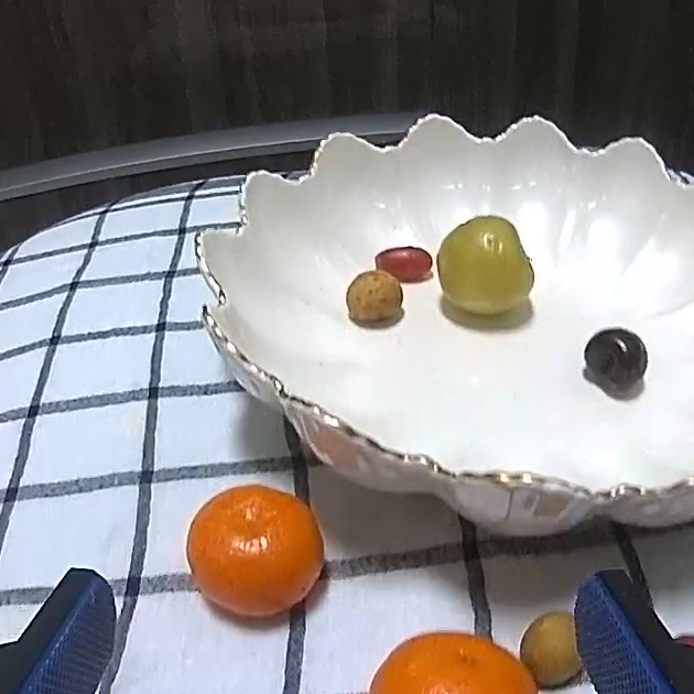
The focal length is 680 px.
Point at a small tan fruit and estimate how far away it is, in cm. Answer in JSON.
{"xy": [549, 650], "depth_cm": 18.5}
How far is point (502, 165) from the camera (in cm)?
37.5
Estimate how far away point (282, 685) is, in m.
0.199
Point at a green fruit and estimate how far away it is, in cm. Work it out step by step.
Location: (483, 267)
Endpoints: (472, 218), (497, 319)
Apparent size = sqrt((497 - 472)**2 + (319 - 218)**2) = 104 px
Physical size ~ 4.9 cm
Depth = focal length * physical size / apparent size = 680 * 4.9 / 104 = 32.0 cm
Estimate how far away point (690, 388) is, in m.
0.280
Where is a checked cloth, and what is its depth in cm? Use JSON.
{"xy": [133, 419], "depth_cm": 29.3}
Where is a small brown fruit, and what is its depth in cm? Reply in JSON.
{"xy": [376, 297], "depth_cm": 31.6}
